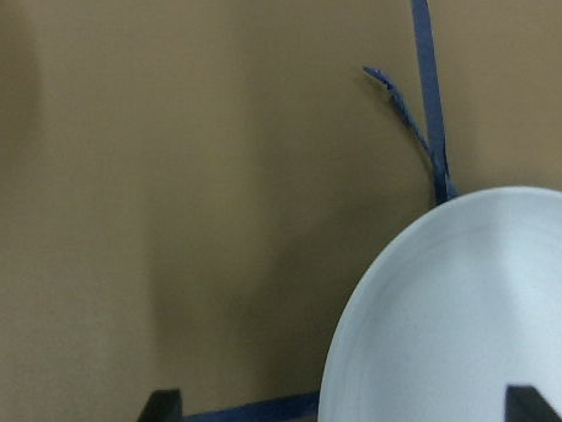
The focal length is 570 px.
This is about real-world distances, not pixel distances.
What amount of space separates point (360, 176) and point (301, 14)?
81 mm

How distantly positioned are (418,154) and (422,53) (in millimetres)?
51

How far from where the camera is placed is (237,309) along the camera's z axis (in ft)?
0.81

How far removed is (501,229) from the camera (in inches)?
10.68

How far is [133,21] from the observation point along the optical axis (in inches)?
9.66

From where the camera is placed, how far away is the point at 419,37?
0.922 feet

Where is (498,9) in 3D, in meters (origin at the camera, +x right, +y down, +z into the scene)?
(0.114, -0.106, 0.295)

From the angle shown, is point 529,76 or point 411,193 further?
point 529,76

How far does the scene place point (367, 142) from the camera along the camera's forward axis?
26.8cm

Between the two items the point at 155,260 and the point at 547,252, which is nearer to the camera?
the point at 155,260

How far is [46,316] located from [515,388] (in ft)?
0.57

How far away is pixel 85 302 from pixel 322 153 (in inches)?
4.72

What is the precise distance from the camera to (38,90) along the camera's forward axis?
0.23 metres

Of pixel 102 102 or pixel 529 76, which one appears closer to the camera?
pixel 102 102

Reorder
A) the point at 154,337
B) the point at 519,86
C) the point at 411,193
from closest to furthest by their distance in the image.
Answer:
the point at 154,337, the point at 411,193, the point at 519,86

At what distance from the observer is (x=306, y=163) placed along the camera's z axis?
0.851 ft

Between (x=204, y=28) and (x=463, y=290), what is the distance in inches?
6.71

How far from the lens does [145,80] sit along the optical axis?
0.24 metres

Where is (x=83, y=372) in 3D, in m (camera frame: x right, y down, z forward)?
(-0.078, 0.063, 0.228)

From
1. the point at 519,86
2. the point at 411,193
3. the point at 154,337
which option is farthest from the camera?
the point at 519,86

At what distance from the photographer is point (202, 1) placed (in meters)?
0.25

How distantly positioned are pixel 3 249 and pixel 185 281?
0.233 feet

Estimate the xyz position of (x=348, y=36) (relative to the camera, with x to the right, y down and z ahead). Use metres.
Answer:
(0.032, -0.084, 0.271)
